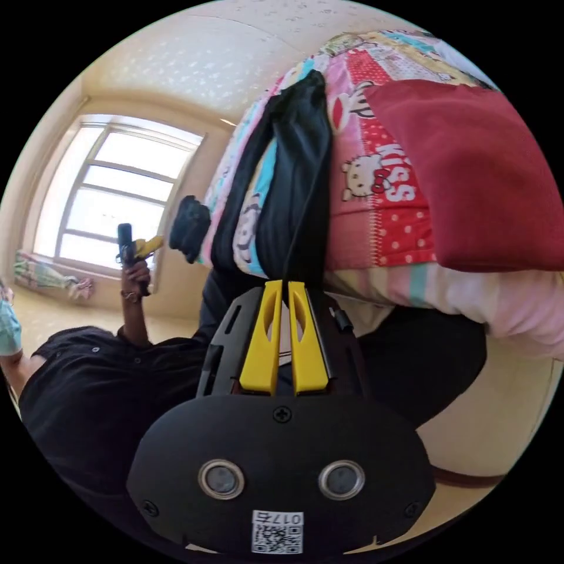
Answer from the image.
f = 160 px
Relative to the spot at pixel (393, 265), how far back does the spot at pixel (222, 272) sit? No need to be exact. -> About 45 centimetres.
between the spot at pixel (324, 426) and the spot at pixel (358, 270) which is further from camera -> The spot at pixel (358, 270) lies farther out.
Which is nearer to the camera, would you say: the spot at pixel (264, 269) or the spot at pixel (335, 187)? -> Going with the spot at pixel (335, 187).
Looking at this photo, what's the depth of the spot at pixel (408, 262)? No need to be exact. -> The camera is 16 centimetres from the spot at pixel (408, 262).
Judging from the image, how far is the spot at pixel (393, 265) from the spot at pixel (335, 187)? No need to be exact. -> That's roughly 15 centimetres.
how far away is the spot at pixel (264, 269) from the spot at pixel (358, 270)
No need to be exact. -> Roughly 22 centimetres in a straight line.
